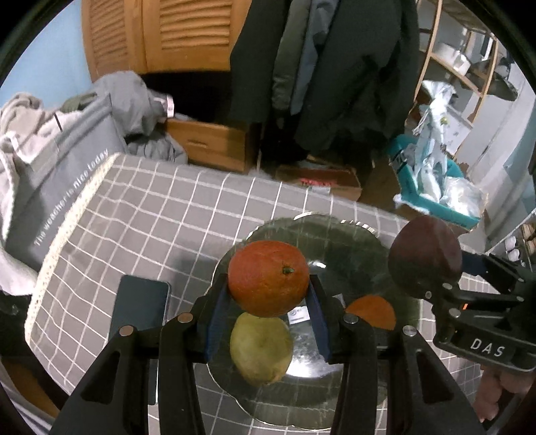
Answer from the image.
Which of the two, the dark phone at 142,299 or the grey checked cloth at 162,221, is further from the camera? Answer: the grey checked cloth
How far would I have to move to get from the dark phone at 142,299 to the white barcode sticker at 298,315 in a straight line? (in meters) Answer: approximately 0.192 m
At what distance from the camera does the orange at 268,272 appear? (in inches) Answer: approximately 3.7 in
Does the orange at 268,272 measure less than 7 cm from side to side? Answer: yes
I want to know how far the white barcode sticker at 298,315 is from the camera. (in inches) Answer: approximately 9.0 in
